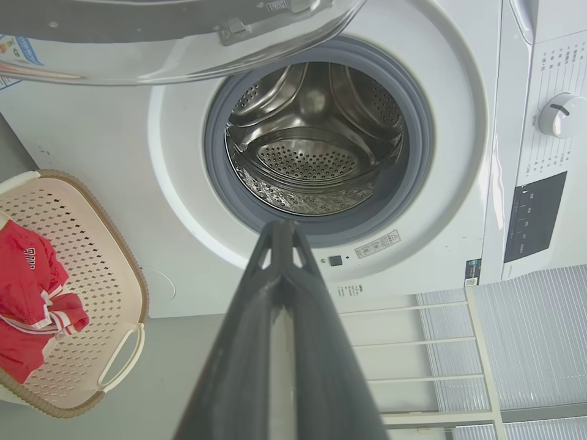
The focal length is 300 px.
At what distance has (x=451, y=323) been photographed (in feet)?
6.231

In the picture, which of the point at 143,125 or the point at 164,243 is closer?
the point at 143,125

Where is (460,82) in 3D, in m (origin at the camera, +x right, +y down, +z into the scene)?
(0.213, -0.176, 0.379)

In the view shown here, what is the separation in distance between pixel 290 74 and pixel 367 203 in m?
0.413

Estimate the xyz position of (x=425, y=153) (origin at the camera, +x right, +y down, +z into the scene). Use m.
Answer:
(0.192, -0.097, 0.439)

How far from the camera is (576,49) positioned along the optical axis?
34.6cm

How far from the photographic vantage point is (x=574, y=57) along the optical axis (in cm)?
35.1

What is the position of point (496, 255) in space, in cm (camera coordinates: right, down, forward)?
(34.9, 6.2, 52.1)

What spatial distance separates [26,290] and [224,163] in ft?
1.056

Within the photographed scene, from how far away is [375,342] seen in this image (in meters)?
2.013

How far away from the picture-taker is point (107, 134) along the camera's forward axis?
1.463 ft

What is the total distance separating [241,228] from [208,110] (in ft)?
0.700

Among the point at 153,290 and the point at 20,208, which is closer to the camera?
the point at 20,208

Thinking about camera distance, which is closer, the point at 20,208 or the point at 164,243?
the point at 20,208

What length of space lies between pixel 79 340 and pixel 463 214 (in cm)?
66.2

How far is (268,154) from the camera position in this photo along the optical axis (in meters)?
0.875

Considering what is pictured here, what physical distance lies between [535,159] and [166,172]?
0.559 metres

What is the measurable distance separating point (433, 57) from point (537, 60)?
0.410 ft

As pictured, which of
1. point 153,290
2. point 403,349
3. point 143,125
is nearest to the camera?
point 143,125

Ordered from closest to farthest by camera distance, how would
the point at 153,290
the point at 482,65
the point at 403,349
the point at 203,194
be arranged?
the point at 482,65 → the point at 203,194 → the point at 153,290 → the point at 403,349

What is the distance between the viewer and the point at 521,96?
0.377m

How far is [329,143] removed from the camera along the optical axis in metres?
0.828

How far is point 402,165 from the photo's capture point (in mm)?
468
